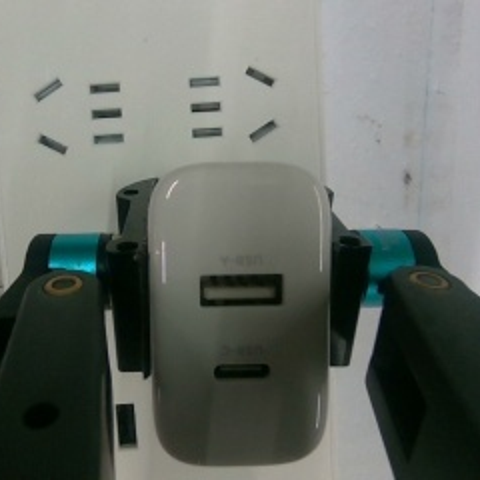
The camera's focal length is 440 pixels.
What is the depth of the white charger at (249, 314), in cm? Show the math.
True size ≈ 3.4 cm
Opposite edges: (151, 314), (327, 314)
Size in the image = 327 - 151 = 176 px
Depth = focal length × true size / size in the image = 440 × 3.4 / 176 = 8.5 cm
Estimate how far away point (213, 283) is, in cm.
8.4
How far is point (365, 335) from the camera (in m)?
0.140
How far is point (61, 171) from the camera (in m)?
0.111
